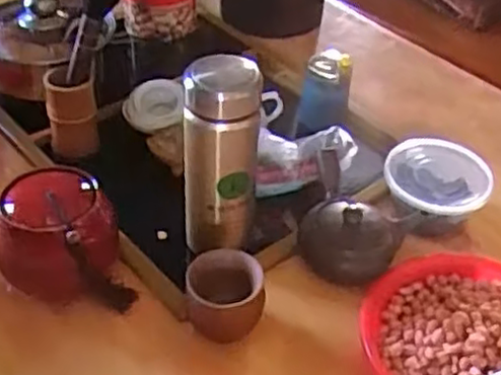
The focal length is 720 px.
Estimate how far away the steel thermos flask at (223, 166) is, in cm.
65.8
